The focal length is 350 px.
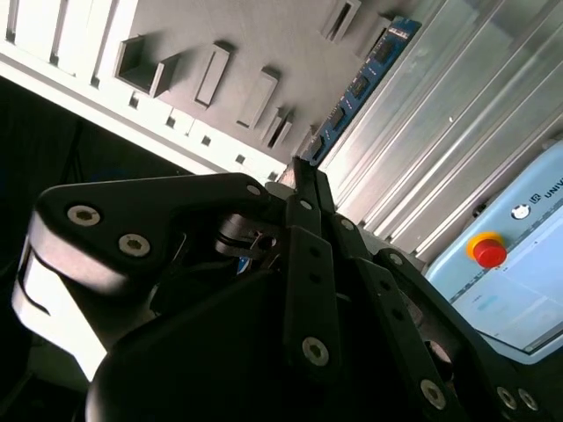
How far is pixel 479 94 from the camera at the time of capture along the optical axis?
0.322 meters

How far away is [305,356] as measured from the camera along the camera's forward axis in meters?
0.065

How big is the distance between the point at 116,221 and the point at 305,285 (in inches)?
1.78

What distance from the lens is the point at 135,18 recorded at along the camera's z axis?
11.75 inches

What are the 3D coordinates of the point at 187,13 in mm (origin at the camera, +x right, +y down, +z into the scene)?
(-79, -165, 293)

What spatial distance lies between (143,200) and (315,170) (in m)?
0.094

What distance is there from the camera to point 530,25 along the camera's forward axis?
11.48 inches

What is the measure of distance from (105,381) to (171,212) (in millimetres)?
43

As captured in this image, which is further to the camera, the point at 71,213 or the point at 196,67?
the point at 196,67

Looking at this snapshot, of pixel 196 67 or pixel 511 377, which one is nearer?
pixel 511 377

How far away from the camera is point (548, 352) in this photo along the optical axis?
452 mm

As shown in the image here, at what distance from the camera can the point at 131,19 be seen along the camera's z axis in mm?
304

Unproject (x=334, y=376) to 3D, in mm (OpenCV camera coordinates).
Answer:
(10, 31, 65)

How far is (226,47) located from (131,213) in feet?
0.878

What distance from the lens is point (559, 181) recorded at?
0.324 meters

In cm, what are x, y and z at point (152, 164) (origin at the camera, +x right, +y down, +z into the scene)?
(-46.0, -15.6, 125.2)

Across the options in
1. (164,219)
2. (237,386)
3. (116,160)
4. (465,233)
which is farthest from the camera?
(116,160)

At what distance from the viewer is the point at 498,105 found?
327 mm

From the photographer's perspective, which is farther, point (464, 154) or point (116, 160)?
point (116, 160)

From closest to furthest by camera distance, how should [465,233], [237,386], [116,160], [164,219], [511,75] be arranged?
[237,386] → [164,219] → [511,75] → [465,233] → [116,160]

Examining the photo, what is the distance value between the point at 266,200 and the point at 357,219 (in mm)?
302

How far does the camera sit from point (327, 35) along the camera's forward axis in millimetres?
284

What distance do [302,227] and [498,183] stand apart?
342mm
